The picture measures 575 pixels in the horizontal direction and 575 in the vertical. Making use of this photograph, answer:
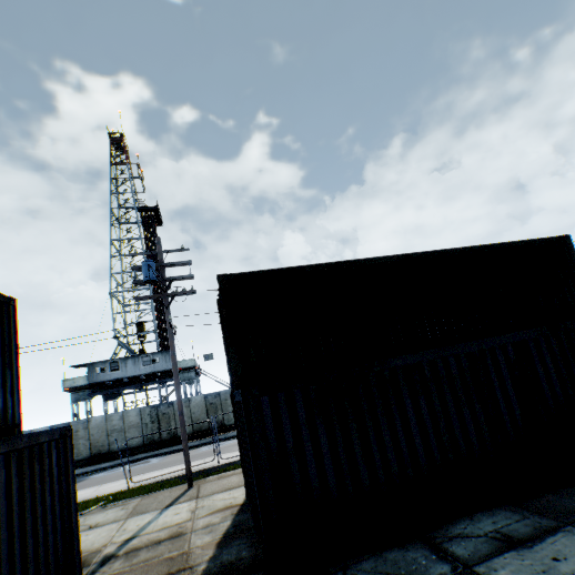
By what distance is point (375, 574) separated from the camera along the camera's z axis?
4.90m

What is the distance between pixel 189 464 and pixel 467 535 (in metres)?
10.3

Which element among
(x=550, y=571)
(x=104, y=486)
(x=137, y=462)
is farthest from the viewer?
(x=137, y=462)

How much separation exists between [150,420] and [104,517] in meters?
17.8

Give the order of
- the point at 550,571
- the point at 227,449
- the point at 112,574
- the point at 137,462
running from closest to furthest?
the point at 550,571 < the point at 112,574 < the point at 227,449 < the point at 137,462

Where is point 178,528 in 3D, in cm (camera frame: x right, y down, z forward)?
(-272, 608, 870)

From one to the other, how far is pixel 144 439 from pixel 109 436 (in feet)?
8.35

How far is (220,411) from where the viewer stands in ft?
95.7

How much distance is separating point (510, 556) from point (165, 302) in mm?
13133

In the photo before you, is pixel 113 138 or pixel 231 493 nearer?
pixel 231 493

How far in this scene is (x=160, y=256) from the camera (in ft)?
49.5

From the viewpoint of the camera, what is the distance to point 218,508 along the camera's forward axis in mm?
9573

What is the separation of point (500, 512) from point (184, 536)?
6.79 m

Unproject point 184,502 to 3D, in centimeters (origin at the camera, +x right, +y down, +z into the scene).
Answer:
(-320, 681, 1098)

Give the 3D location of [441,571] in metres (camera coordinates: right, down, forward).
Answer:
(2.16, 3.98, 4.62)

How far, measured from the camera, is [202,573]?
20.1 feet

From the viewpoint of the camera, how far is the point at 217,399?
96.4 ft

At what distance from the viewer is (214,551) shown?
6.93m

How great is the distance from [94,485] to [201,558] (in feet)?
51.0

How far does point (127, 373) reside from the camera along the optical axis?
32.0 meters

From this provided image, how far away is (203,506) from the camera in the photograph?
1007cm

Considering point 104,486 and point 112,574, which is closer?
point 112,574

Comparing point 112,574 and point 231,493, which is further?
point 231,493
